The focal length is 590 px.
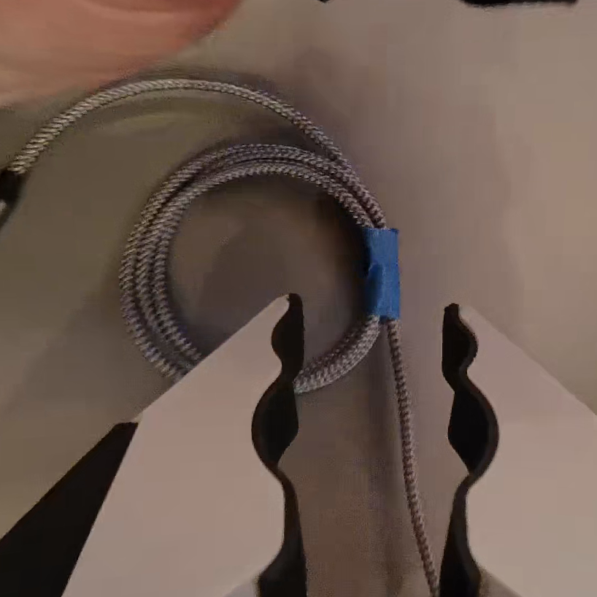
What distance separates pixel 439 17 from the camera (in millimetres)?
194

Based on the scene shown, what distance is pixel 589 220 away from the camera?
0.18m

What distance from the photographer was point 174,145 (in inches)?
7.51

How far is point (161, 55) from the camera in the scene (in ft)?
0.33

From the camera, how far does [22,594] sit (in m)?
0.07

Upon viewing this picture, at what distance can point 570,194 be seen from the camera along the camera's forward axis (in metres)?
0.18

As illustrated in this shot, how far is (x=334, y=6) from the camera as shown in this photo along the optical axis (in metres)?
0.20

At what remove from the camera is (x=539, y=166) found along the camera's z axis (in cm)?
18.4

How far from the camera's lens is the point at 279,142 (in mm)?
190
